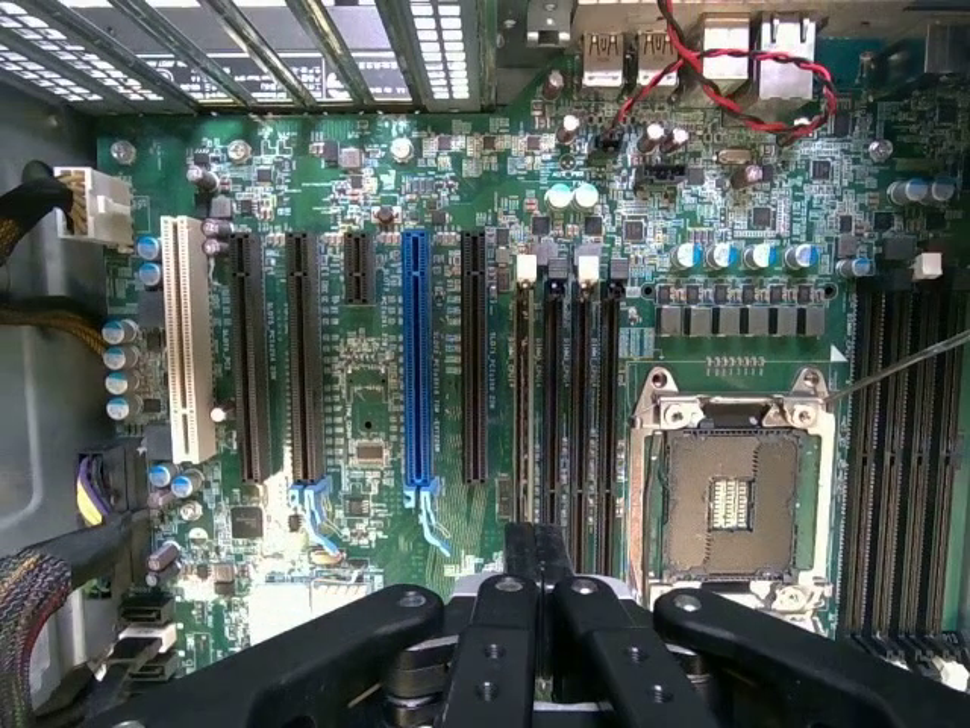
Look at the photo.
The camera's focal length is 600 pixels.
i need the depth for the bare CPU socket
Roughly 22.1 cm.
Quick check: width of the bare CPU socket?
Close to 4.8 cm.
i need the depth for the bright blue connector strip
The depth is 21.2 cm.
